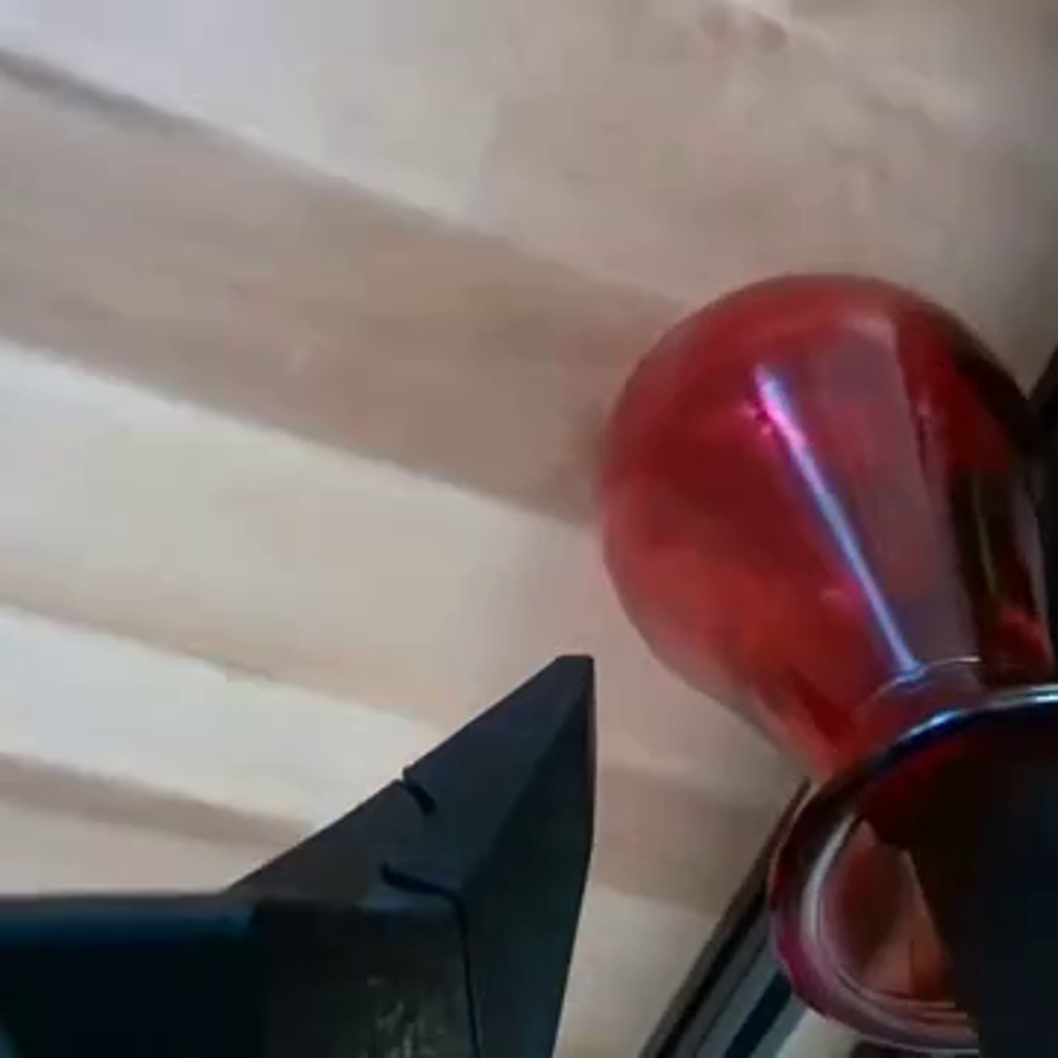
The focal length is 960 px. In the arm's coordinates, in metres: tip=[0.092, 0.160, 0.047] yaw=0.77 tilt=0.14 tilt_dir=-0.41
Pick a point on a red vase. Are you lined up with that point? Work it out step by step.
Red vase: pixel (821, 556)
Where the gripper would land: (762, 691)
Gap right in the image ~ 0.007 m
Gap up in the image ~ 0.013 m
Image right, in the arm's axes = (cos(yaw), sin(yaw)) = (cos(0.77), sin(0.77)) = (0.718, 0.696)
Image up, in the arm's axes = (-sin(yaw), cos(yaw)) = (-0.696, 0.718)
Move = gap right * image right + gap up * image up = 0.007 * (0.718, 0.696) + 0.013 * (-0.696, 0.718) = (-0.004, 0.014) m
New position = tip + move = (0.092, 0.160) + (-0.004, 0.014) = (0.088, 0.174) m
Distance to move = sqrt((-0.004)**2 + 0.014**2) = 0.015 m
Lined up (within 0.02 m)? 0.015 < 0.02, so yes
